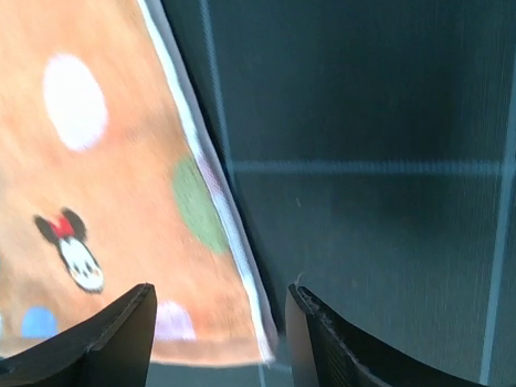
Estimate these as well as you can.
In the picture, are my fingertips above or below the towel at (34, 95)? The fingertips appear below the towel at (34, 95) in the picture.
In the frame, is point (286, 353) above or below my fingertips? In the frame, point (286, 353) is below the fingertips.
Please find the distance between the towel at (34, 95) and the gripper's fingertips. 16.0 cm from the fingertips.
